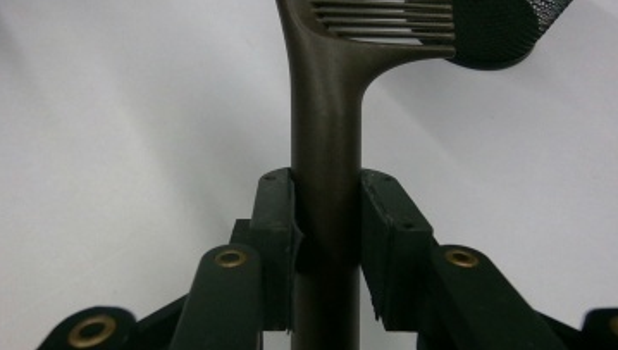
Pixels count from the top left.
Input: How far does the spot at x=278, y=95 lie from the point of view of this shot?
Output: 19.6 cm
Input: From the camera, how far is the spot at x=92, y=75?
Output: 19.0 cm
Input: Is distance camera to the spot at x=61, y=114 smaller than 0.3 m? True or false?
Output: true
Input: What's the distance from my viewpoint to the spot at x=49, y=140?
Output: 17.1 cm
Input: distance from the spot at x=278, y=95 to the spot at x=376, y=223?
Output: 13.4 cm
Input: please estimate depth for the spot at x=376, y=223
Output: 7.6 cm
